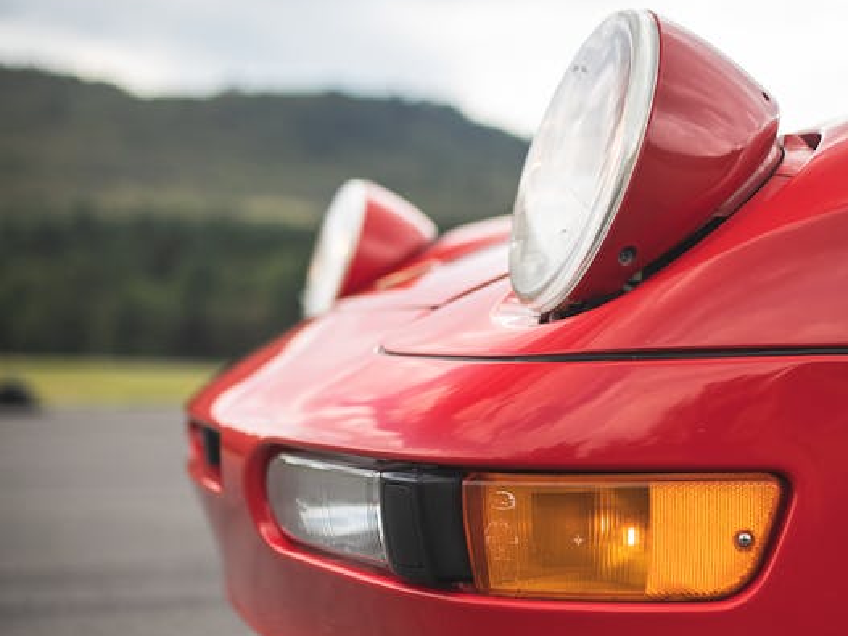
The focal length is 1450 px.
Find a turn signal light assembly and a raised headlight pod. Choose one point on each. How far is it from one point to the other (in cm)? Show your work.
Turn signal light assembly: at (531, 527), depth ≈ 81.4 cm
Raised headlight pod: at (633, 160), depth ≈ 84.3 cm
Offset across the image ≈ 21.8 cm
Depth offset = 84.3 - 81.4 = 2.9 cm
Straight-line distance = sqrt(offset across the image^2 + depth offset^2) = sqrt(21.8^2 + 2.9^2) = 22.0 cm
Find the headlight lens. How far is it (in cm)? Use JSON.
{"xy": [581, 158], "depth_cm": 88.5}
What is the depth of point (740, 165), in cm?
87.8
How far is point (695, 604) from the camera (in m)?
0.79
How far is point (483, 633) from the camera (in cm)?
82.6
